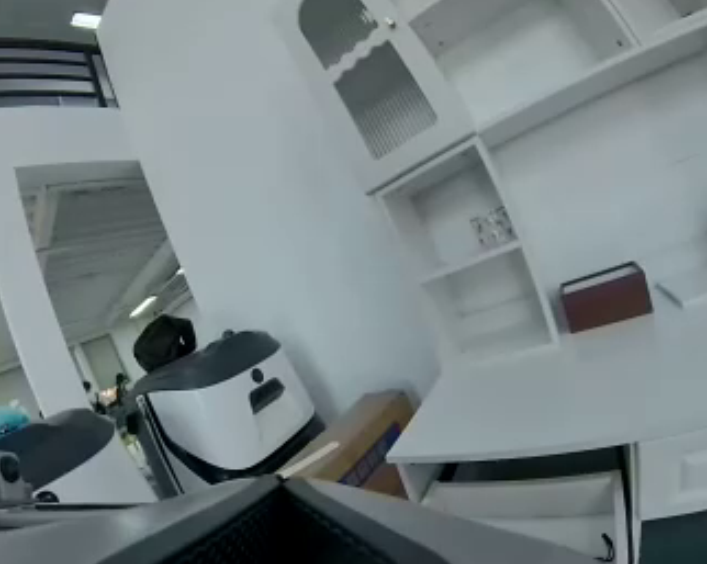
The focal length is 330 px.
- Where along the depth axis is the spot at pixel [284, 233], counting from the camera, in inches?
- around 51.4 inches
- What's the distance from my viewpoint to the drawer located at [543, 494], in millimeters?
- around 475 millimeters
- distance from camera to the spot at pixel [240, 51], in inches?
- around 48.5 inches
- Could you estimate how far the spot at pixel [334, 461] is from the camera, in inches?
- around 29.9 inches
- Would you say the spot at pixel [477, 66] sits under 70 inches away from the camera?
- yep
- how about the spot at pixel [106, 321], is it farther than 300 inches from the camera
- nope
